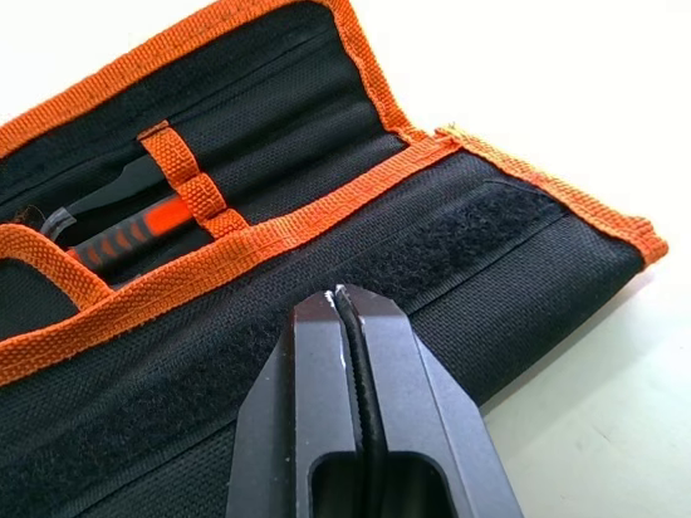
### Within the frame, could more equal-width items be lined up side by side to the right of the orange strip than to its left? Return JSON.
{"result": "no"}

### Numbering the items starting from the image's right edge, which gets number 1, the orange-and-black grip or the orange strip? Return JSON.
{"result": "the orange strip"}

